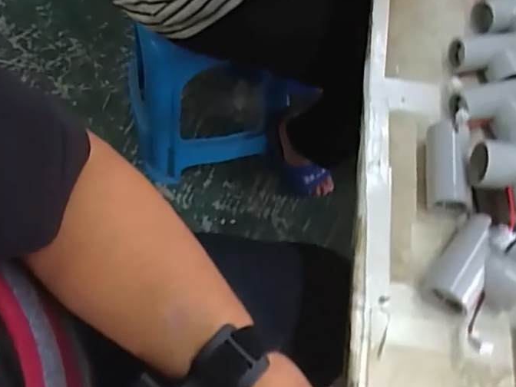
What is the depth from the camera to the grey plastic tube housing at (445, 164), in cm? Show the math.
Edge pixels: (444, 119), (450, 207)
Physical size across the view: about 7.3 cm
Size in the image = sqrt((450 - 444)^2 + (207 - 119)^2) = 88 px
Focal length: about 500 px
Distance = focal length * physical size / size in the image = 500 * 7.3 / 88 = 41.5 cm
